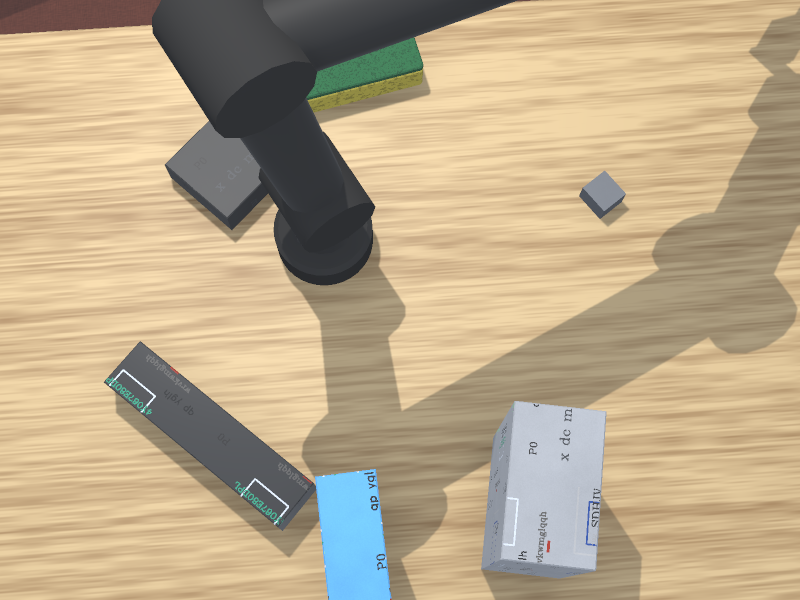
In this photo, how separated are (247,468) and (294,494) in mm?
39

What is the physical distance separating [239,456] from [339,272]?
16.0 cm

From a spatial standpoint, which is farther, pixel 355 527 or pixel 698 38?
pixel 698 38

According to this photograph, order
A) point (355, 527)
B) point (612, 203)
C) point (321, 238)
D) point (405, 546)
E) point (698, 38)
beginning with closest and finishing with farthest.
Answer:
point (355, 527), point (321, 238), point (405, 546), point (612, 203), point (698, 38)

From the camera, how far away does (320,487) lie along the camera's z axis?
0.670 meters

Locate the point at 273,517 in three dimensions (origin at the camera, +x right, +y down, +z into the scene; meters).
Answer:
(-0.091, 0.157, 0.808)

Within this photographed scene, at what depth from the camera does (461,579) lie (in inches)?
32.84

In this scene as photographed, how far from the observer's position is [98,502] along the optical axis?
2.780 ft

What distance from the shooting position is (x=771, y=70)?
3.114ft

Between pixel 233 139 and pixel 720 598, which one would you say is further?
pixel 233 139

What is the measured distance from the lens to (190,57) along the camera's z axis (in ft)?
1.787

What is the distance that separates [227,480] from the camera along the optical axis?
2.675 ft

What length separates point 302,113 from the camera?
63.2 cm

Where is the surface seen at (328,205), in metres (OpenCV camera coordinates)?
(-0.049, -0.065, 0.767)

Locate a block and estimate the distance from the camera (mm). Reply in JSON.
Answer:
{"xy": [602, 194], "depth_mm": 898}

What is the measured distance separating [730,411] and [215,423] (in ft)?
1.296

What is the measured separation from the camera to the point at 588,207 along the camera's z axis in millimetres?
914

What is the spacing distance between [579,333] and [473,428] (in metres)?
0.114
